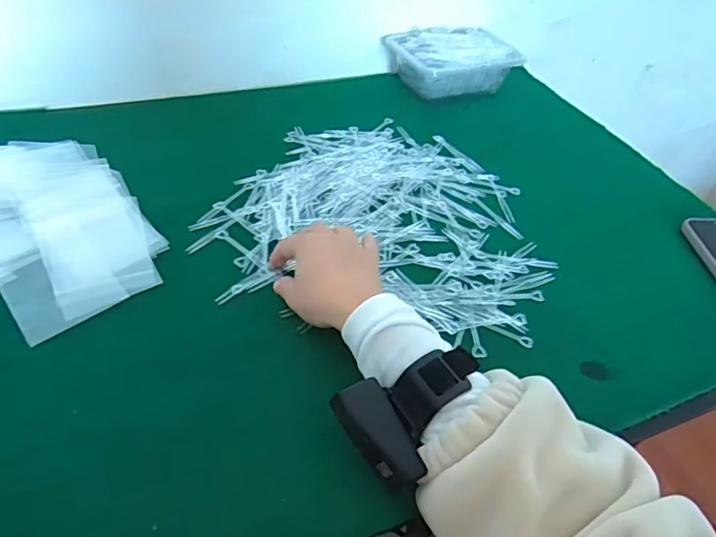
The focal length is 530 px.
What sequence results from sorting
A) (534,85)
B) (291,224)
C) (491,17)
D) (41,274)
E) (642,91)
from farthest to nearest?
1. (491,17)
2. (642,91)
3. (534,85)
4. (291,224)
5. (41,274)

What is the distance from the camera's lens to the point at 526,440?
1.021 ft

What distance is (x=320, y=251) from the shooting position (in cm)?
41.9

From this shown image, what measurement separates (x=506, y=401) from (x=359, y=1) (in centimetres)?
111.9

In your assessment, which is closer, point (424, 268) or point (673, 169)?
point (424, 268)

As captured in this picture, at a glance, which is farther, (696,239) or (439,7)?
(439,7)

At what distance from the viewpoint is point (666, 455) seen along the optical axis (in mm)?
1196

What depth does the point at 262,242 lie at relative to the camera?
513mm

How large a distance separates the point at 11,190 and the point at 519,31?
3.644ft

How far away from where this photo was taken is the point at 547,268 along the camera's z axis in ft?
1.702

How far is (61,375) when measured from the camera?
0.422 metres

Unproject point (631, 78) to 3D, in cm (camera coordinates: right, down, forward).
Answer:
(57.4, -39.9, 110.6)

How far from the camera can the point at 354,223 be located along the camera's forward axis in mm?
544

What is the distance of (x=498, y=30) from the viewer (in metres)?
1.249

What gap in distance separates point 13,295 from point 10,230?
7.8cm

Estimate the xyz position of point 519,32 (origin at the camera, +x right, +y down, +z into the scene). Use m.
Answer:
(0.376, -0.547, 1.222)

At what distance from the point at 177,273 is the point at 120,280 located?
0.156 ft

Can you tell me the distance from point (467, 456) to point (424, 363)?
0.066 m

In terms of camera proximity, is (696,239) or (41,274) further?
(696,239)

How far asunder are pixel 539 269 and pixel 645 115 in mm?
861

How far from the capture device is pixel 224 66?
1.029 meters

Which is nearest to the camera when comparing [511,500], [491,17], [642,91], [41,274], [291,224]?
[511,500]

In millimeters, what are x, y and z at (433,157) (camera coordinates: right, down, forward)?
(92, -135, 641)
